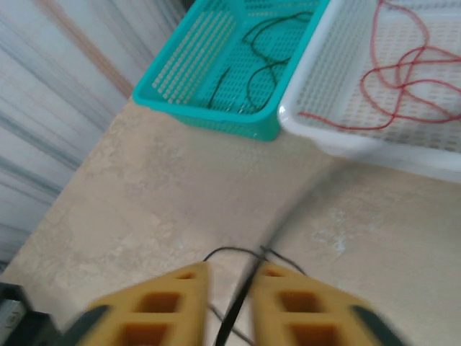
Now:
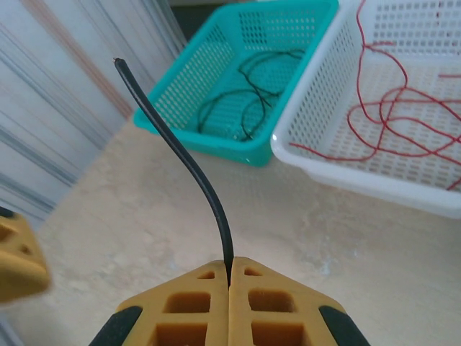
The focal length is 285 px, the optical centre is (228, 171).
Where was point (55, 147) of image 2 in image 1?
[56, 130]
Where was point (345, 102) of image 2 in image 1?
[358, 67]
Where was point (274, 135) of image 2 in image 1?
[282, 105]
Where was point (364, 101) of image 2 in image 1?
[379, 65]
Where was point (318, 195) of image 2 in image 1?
[331, 168]
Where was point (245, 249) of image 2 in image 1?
[255, 227]
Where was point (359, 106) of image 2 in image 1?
[373, 70]
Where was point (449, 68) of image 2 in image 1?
out of view
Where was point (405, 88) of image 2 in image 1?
[426, 47]
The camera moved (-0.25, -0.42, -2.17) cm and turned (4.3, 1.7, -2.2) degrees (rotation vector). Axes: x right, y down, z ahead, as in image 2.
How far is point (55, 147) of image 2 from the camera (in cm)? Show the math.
Match in image 1: (56, 130)
Lens distortion: small
With the camera's turn undone = (56, 130) rotated by (-4.3, -1.7, 2.2) degrees = (47, 144)
Shift in x = 47 - 55 = -8 px, too small to triangulate
Estimated depth ~ 63.2 cm
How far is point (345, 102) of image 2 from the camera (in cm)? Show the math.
Match in image 1: (358, 67)
Lens distortion: small
With the camera's turn undone = (358, 67) rotated by (-4.3, -1.7, 2.2) degrees = (348, 96)
Shift in y = 96 - 102 = -6 px, too small to triangulate
Estimated depth ~ 47.8 cm
